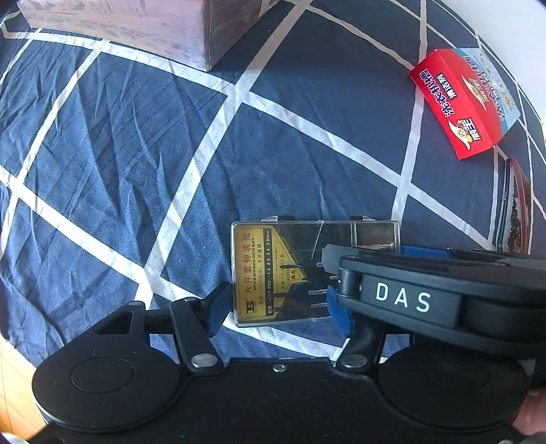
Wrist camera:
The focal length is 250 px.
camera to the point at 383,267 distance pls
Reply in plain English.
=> From the lens, the point at 383,267 is about 0.076 m away.
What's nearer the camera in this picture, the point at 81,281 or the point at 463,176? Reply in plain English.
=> From the camera's viewpoint, the closer of the point at 81,281 and the point at 463,176 is the point at 81,281.
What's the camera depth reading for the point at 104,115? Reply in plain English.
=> The camera sees the point at 104,115 at a depth of 0.147 m.
